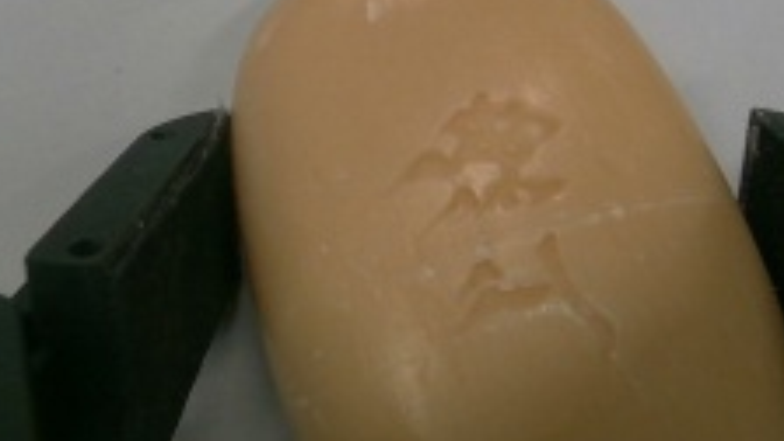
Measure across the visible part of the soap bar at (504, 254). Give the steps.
Physical span ≈ 5.0 cm
Opposite edges: (259, 304), (736, 208)
Span in the image = √((736 - 259)² + (304 - 208)²) = 487 px
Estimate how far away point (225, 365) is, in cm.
9.5
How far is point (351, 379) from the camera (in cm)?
6.8
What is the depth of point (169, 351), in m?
0.071
